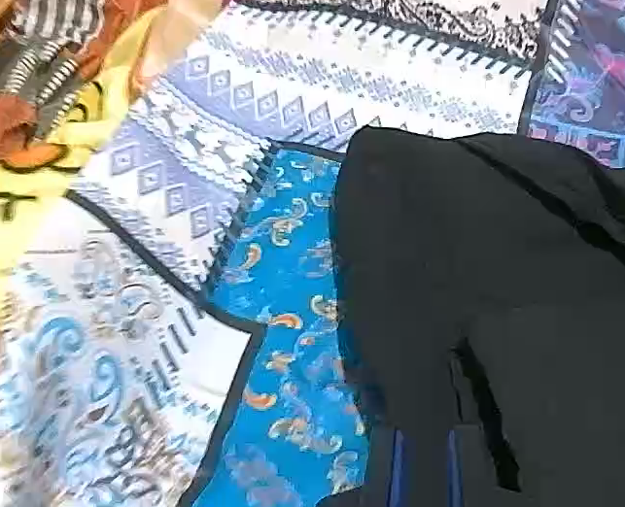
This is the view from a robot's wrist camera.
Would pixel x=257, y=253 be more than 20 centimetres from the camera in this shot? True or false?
True.
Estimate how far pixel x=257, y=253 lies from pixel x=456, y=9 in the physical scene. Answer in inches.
8.4 inches.
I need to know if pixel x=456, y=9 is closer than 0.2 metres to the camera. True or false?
False.
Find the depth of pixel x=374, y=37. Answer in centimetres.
37.9 centimetres.
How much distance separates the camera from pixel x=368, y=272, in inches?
10.6 inches.
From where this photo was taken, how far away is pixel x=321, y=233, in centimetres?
31.3 centimetres.
